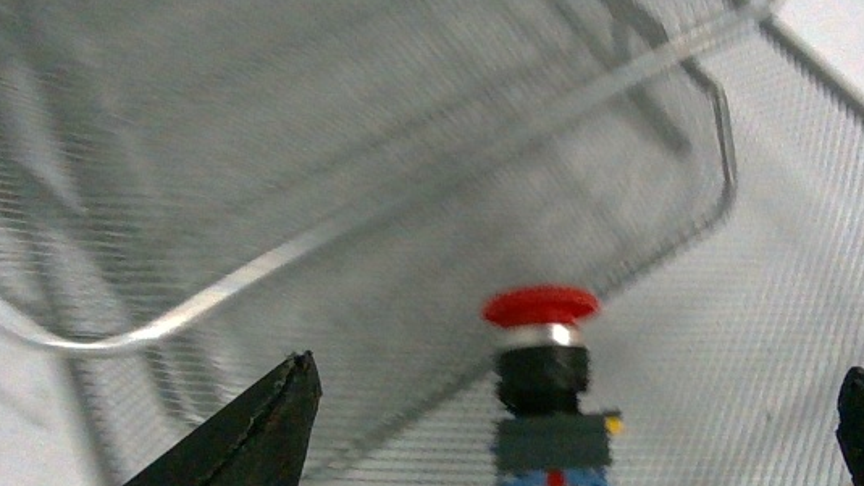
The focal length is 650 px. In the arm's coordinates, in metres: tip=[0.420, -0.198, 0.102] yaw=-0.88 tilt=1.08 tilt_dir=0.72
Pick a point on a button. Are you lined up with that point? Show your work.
Button: at (549, 449)
Going straight down, the gripper lands at: (551, 470)
Gap right in the picture ≈ 0.000 m
Gap up in the picture ≈ 0.005 m
Picture right, in the arm's axes = (cos(yaw), sin(yaw)) = (cos(-0.88), sin(-0.88)) = (0.637, -0.771)
Picture up, in the arm's axes = (-sin(yaw), cos(yaw)) = (0.771, 0.637)
Move = gap right * picture right + gap up * picture up = 0.000 * (0.637, -0.771) + 0.005 * (0.771, 0.637) = (0.004, 0.003) m
New position = tip + move = (0.420, -0.198) + (0.004, 0.003) = (0.424, -0.195) m
Length of the move = sqrt(0.004^2 + 0.003^2) = 0.005 m
Lined up (within 0.02 m)? 0.005 < 0.02, so yes
